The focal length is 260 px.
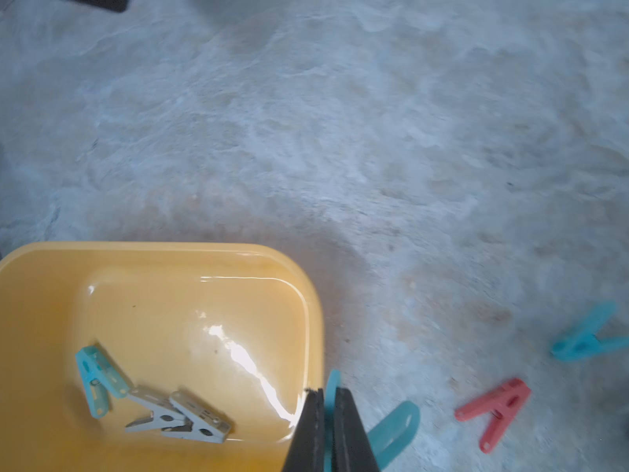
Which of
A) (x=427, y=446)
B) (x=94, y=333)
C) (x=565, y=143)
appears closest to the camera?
(x=427, y=446)

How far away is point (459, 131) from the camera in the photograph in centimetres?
23.5

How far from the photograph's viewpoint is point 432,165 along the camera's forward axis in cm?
23.4

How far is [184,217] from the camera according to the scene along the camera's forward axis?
262 mm

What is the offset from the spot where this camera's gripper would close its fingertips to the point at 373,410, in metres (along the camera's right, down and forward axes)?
(0.043, 0.078, 0.115)

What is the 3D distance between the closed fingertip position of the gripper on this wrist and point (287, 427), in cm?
15.2

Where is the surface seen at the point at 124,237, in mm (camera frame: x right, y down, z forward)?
(-184, 2, 267)

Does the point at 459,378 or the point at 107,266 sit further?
the point at 107,266

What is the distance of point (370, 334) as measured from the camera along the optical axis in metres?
0.22

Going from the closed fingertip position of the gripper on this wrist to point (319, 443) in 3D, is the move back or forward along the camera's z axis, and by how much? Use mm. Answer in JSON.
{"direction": "back", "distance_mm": 26}

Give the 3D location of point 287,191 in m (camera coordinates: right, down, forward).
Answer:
(-0.025, -0.038, 0.251)

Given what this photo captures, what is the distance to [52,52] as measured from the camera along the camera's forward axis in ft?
1.04

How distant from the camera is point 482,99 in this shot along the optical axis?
0.775ft

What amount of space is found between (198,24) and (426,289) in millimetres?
343

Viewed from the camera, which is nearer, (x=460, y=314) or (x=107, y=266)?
(x=460, y=314)

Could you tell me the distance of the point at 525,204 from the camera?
216mm

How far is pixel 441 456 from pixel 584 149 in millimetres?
265

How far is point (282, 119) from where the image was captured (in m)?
0.26

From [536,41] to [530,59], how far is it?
1.6 cm

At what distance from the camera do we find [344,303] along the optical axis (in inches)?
8.89

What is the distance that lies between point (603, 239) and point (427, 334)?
15.9 cm

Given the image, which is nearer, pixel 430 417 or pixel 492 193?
pixel 430 417

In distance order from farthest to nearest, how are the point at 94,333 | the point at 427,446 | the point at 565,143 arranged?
the point at 94,333, the point at 565,143, the point at 427,446

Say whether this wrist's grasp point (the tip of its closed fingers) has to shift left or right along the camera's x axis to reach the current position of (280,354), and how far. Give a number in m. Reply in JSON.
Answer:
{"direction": "left", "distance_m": 0.033}

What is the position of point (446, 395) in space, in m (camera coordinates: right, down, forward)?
(0.106, 0.120, 0.202)

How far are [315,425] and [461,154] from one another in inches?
9.33

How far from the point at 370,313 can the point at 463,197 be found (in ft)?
0.41
